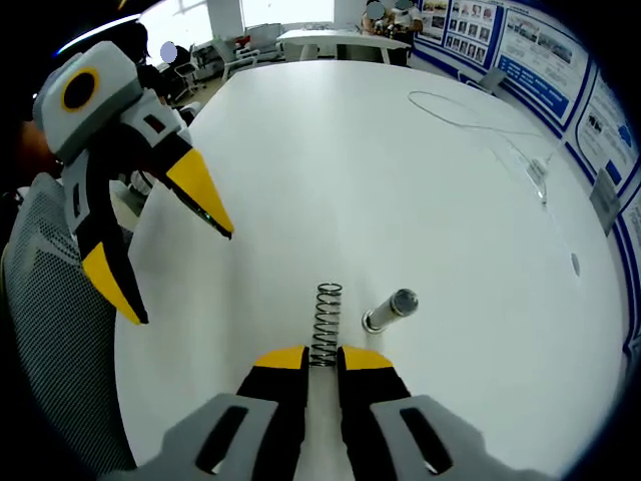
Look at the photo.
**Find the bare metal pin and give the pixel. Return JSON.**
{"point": [390, 308]}

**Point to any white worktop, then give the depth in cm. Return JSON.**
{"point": [420, 180], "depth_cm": 19.0}

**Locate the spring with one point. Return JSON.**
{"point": [326, 320]}

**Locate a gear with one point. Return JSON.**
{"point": null}

